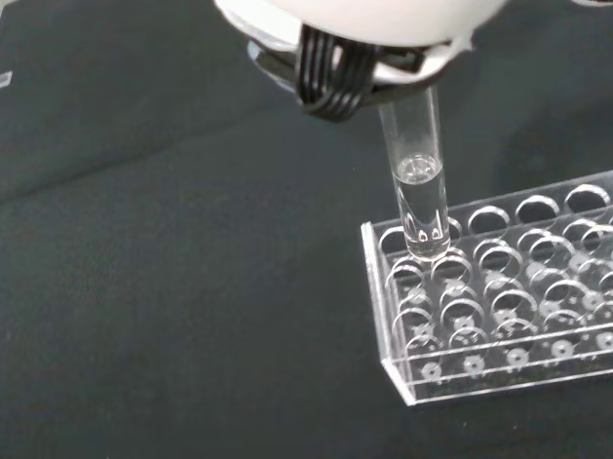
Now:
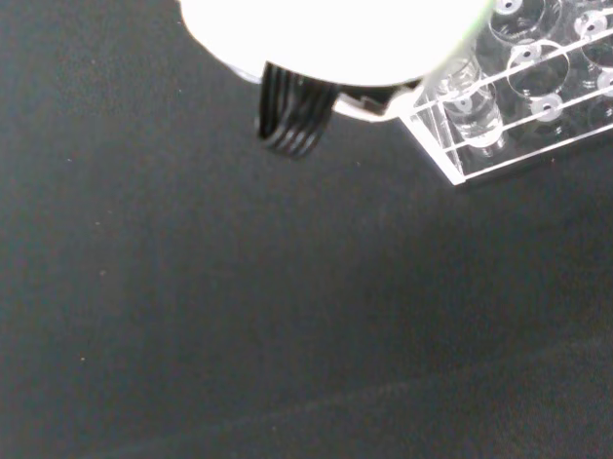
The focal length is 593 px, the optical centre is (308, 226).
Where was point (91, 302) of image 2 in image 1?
out of view
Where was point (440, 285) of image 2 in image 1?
out of view
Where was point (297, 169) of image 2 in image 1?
[291, 384]
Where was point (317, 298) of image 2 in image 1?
out of view
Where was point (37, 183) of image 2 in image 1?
[68, 363]
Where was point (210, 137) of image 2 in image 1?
[224, 348]
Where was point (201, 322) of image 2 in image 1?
out of view
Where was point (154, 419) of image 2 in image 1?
out of view
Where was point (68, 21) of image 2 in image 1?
[120, 237]
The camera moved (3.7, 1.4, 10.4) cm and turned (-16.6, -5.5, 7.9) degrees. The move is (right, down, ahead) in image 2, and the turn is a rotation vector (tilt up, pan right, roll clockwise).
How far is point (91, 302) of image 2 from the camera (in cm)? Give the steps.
In image 1: out of view, so can't triangulate
Depth by eye ≈ 31.9 cm
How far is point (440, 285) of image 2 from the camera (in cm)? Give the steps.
In image 1: out of view, so can't triangulate
Depth by eye ≈ 24.3 cm
